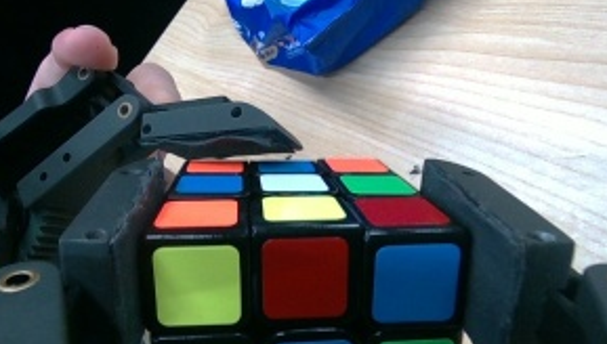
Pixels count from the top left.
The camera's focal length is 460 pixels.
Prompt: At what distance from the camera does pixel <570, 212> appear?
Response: About 18.5 centimetres

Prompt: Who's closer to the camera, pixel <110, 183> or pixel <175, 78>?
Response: Pixel <110, 183>

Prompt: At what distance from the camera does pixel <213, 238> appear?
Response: About 7.4 centimetres

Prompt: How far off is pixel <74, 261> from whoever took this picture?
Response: About 6.5 centimetres

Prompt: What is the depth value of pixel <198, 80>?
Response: About 39.8 centimetres

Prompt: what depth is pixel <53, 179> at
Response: About 13.4 centimetres

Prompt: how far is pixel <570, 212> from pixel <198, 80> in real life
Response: About 30.4 centimetres

